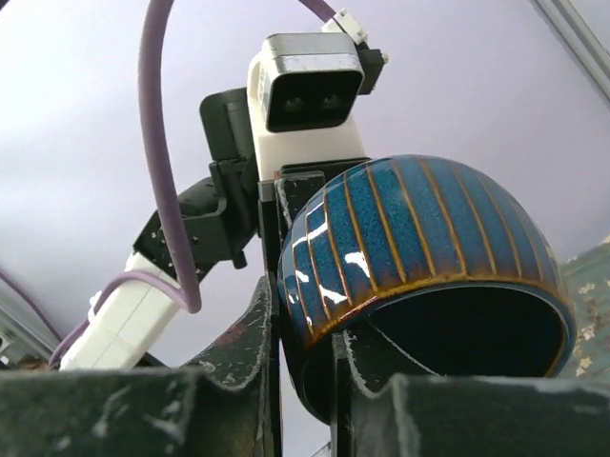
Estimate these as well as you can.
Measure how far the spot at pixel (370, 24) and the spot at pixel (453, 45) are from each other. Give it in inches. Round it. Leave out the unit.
5
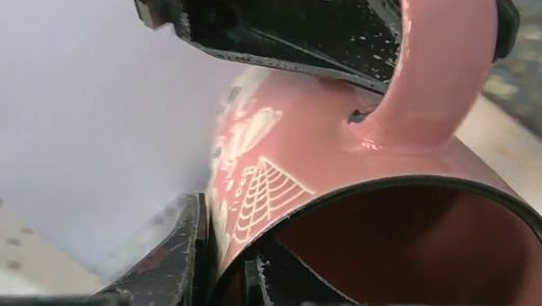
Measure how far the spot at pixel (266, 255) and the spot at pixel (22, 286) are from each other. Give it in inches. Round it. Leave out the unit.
14
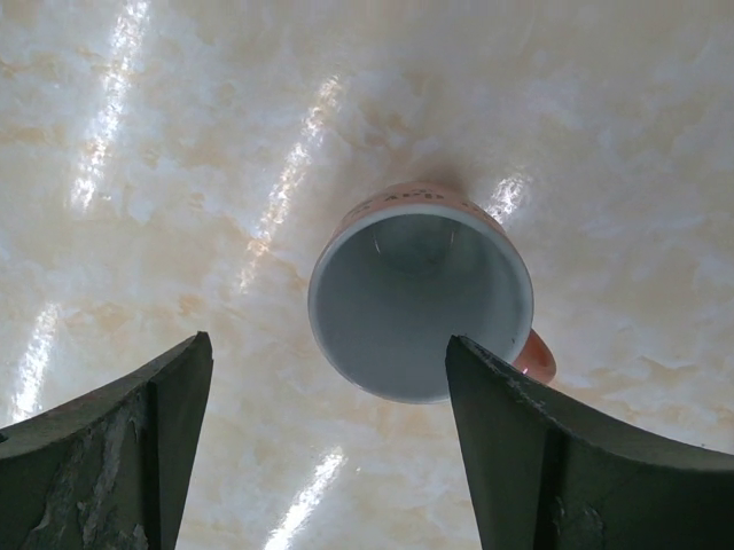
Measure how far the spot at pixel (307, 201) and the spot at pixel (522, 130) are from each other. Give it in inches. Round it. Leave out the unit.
4
